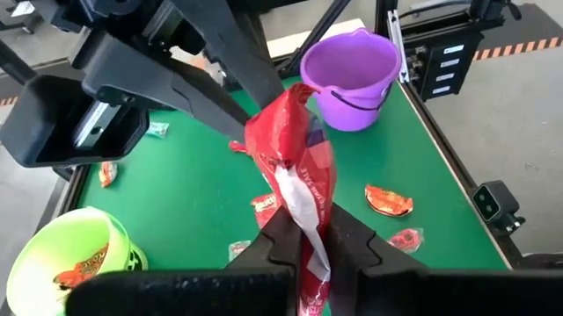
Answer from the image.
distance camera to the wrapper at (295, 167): 3 in
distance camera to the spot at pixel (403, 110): 22 in
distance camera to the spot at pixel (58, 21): 5 in
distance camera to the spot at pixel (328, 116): 21 in
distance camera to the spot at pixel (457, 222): 17 in
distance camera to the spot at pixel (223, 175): 22 in
